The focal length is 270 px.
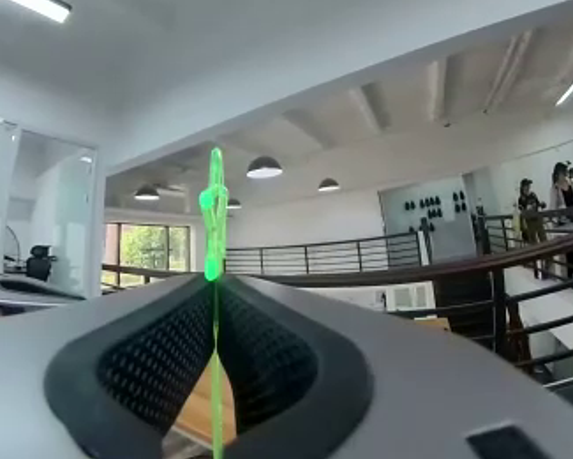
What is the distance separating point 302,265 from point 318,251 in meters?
0.517

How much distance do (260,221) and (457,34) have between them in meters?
6.519

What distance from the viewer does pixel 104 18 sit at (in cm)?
168.1

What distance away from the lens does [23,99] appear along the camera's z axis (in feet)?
5.109

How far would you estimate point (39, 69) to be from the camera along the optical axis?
1.640 metres

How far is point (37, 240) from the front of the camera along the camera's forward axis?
8.160 feet

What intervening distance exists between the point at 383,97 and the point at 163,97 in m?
4.253

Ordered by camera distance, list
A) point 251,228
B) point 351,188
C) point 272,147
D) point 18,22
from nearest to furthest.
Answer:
point 18,22
point 272,147
point 351,188
point 251,228

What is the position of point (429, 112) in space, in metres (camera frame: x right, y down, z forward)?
(3.295, -2.376, 5.450)

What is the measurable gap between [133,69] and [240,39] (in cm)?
161.0

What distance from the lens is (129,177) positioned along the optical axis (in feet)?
16.409

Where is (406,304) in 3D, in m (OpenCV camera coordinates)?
(2.902, 1.877, 6.700)

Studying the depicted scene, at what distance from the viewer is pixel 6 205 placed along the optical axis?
1.536 metres

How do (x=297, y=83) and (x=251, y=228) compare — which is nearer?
(x=297, y=83)

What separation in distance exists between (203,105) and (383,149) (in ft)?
17.726

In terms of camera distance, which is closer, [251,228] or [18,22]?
[18,22]

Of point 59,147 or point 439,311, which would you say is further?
point 59,147

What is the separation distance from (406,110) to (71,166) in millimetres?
6152

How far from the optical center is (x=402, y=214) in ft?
23.228

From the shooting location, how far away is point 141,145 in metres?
2.164

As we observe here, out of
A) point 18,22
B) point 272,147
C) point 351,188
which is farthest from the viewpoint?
point 351,188

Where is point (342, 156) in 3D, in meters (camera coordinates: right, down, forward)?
(1.428, -1.734, 6.499)

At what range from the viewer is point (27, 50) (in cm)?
148.1
